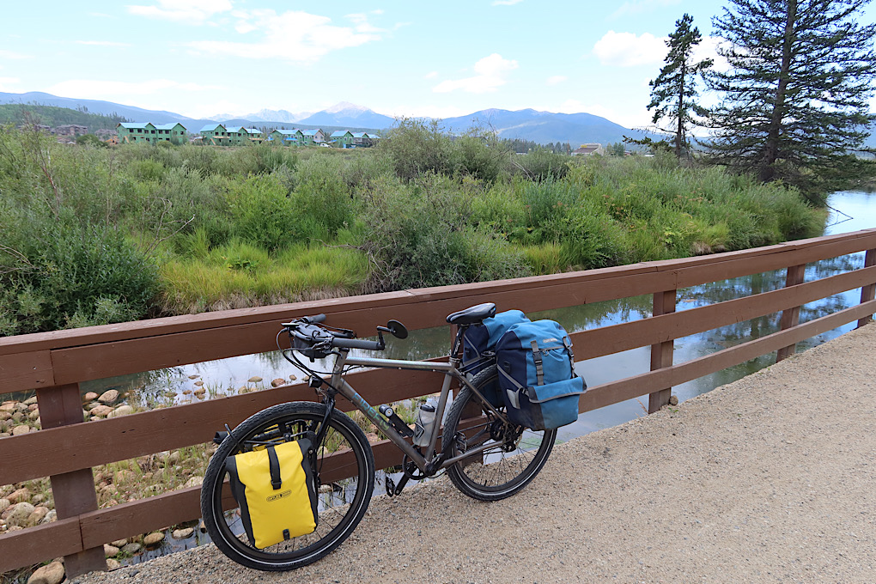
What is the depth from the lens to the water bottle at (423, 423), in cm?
286.7
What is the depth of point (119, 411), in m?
5.764
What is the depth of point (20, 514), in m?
3.955
